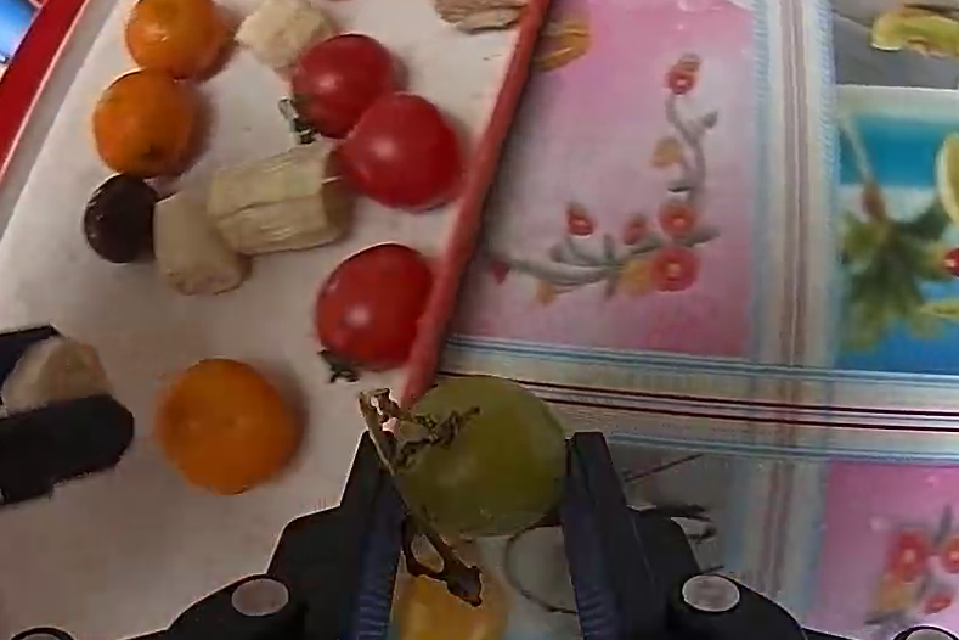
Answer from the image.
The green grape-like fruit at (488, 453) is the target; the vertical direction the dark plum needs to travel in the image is down.
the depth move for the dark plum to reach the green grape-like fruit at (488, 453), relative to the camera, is closer
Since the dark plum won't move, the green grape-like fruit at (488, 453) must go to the left in the image to meet it.
